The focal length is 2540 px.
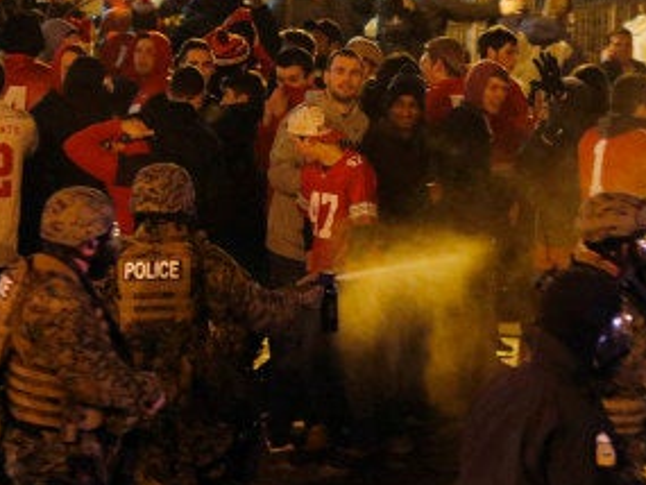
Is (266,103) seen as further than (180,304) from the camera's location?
Yes

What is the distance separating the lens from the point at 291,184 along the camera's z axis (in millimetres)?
13469

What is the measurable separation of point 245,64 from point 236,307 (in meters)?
6.26

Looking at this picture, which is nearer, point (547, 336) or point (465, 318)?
point (547, 336)

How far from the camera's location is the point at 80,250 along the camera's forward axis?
9173 millimetres

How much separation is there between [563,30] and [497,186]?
619 cm

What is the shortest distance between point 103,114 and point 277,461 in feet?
6.89

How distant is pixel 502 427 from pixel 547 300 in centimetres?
43

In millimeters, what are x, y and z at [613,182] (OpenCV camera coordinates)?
(1488, -308, 13038)

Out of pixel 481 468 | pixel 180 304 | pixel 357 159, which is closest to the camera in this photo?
pixel 481 468

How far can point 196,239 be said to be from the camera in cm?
991

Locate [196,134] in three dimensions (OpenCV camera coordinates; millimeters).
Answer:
(-654, -555, 13062)

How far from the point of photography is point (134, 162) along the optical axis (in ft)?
42.2

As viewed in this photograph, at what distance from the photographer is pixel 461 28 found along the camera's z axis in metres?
22.0

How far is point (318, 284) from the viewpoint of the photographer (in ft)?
34.1

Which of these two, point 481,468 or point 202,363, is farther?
point 202,363

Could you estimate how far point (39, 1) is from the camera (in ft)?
63.7

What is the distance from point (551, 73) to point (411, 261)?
2.24 m

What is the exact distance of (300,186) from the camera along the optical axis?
13.3 meters

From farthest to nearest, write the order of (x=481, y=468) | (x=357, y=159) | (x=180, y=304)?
1. (x=357, y=159)
2. (x=180, y=304)
3. (x=481, y=468)

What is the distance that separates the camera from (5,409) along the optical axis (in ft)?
30.4

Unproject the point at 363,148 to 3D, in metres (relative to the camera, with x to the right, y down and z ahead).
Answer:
(0.22, -0.51, 13.67)

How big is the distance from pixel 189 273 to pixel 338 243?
10.6 feet
